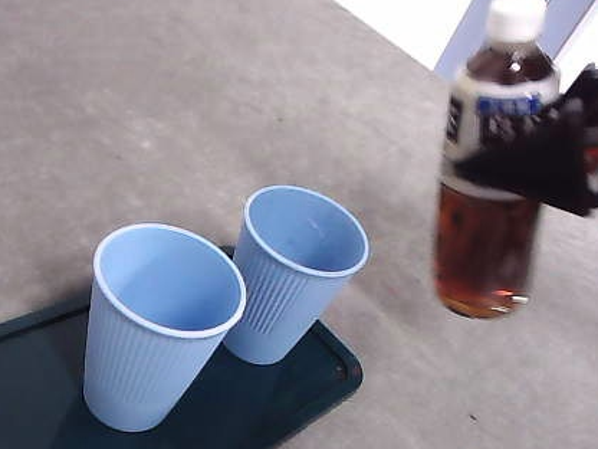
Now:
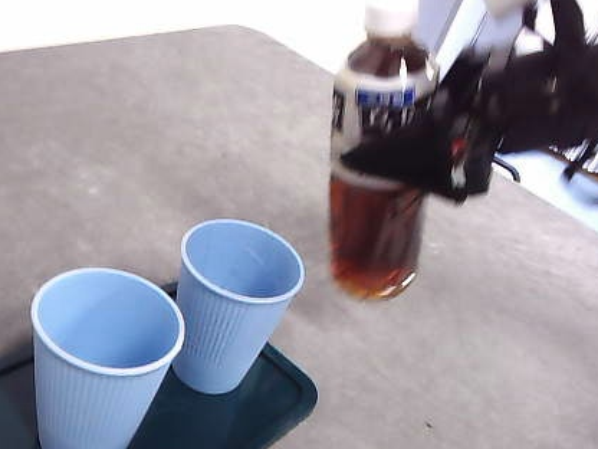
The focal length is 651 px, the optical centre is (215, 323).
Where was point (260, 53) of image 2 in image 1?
[322, 17]
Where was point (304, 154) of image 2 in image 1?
[361, 125]
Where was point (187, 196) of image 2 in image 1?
[241, 159]
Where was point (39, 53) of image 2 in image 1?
out of view
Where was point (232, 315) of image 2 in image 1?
[290, 286]
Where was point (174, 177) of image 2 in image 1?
[229, 138]
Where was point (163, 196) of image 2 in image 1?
[216, 156]
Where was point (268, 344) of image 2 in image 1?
[318, 319]
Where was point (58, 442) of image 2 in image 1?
[104, 397]
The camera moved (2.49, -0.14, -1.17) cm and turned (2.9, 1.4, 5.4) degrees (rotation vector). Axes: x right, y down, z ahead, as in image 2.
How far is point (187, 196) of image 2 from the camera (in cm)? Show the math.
Same point in image 1: (241, 159)
Lens distortion: small
Corrected for the turn = (241, 159) rotated by (-2.9, -1.4, -5.4) degrees = (211, 193)
Shift in x = 211 − 187 = 24 px
Pixels from centre = 211 − 215 = -4 px
Depth = (focal length × move right − pixels from centre × move ahead) / shift = (651 × 2.49 − (-4) × (-1.17)) / 24 = (1620.99 − 4.68) / 24 = 1616.31 / 24 = 67.3 cm
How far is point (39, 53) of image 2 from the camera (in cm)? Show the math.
Same point in image 1: out of view, so can't triangulate
Depth by eye ≈ 82.9 cm
